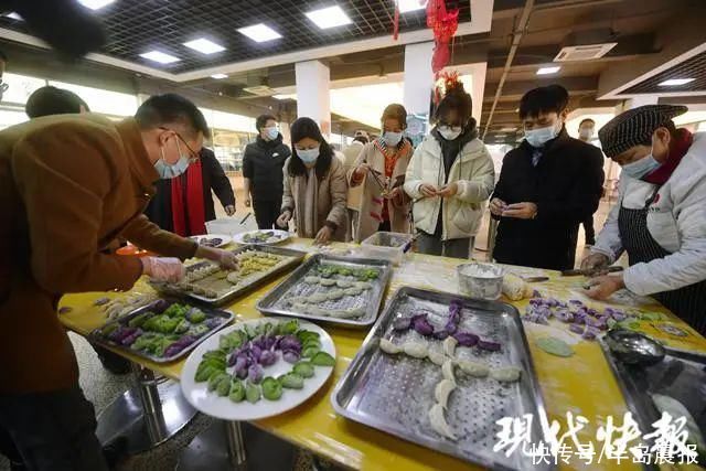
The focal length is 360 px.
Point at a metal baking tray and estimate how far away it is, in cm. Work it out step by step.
Position in the image: (242, 289)
Edges: (158, 291), (306, 255)
Size in pixels = √((306 − 158)² + (291 − 255)²) = 152 px
True size ≈ 57.0 cm
Depth = focal length × true size / size in pixels = 360 × 57.0 / 152 = 135.0 cm
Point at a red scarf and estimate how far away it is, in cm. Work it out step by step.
Position in the image: (189, 203)
Edges: (186, 236), (192, 163)
Size in pixels = √((192 − 186)² + (236 − 163)²) = 73 px
True size ≈ 45.6 cm
Depth = focal length × true size / size in pixels = 360 × 45.6 / 73 = 224.9 cm
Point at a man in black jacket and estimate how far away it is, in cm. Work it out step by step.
Position in the image: (545, 186)
Edges: (534, 266), (556, 85)
Size in pixels = √((556 − 534)² + (266 − 85)²) = 182 px
True size ≈ 85.0 cm
Depth = focal length × true size / size in pixels = 360 × 85.0 / 182 = 168.1 cm
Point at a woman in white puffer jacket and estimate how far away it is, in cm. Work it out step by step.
Position in the image: (450, 179)
Edges: (444, 254), (457, 82)
Size in pixels = √((457 − 444)² + (254 − 82)²) = 172 px
True size ≈ 87.4 cm
Depth = focal length × true size / size in pixels = 360 × 87.4 / 172 = 182.9 cm
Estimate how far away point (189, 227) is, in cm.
227.6
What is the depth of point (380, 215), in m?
2.312
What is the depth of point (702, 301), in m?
1.149
